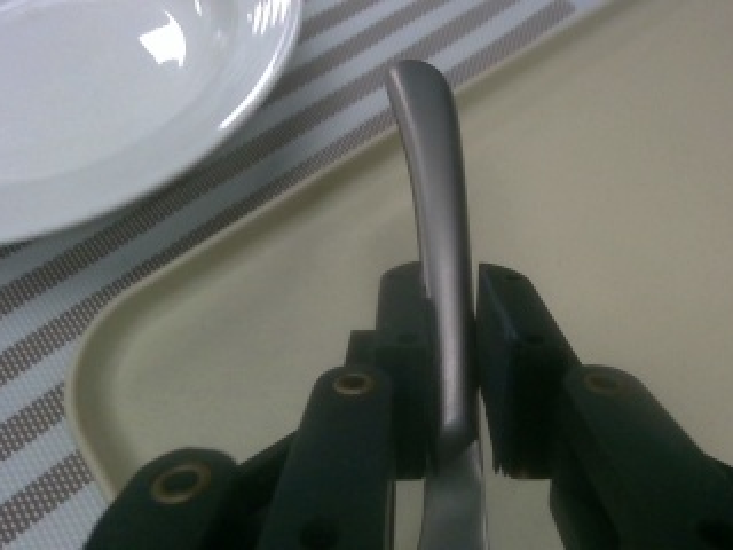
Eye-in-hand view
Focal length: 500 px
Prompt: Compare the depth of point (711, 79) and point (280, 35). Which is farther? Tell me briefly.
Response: Point (711, 79) is the farther one.

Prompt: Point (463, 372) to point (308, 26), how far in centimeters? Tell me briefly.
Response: 20.8 cm or so.

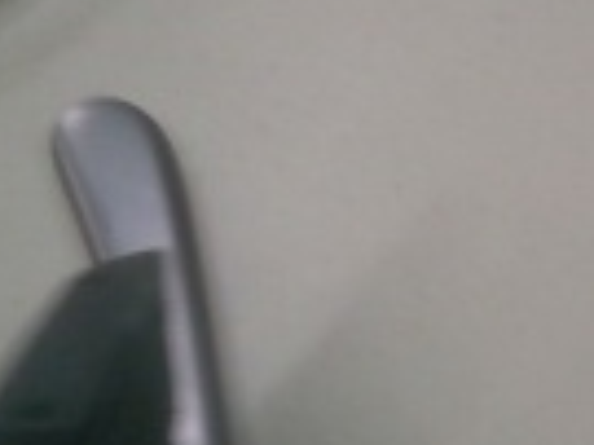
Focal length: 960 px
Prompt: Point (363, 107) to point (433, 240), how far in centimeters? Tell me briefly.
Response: 2.7 cm or so.

